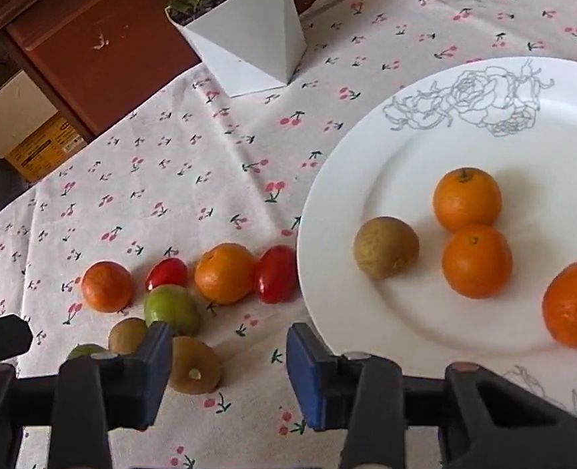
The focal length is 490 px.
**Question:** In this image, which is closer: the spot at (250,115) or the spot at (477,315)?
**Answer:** The spot at (477,315).

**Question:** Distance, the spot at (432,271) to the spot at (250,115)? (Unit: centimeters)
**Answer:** 20.9 cm.

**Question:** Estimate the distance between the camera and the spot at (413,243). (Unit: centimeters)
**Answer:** 21.2 cm.

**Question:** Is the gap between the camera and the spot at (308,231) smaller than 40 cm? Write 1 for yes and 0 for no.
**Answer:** 1

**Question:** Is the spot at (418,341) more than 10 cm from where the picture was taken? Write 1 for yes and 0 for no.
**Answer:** 1

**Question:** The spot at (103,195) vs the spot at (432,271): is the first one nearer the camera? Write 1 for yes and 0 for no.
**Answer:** 0

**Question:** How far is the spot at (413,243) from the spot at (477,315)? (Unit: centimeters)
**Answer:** 4.2 cm.

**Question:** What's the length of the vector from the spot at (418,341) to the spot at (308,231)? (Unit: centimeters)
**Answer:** 8.2 cm.

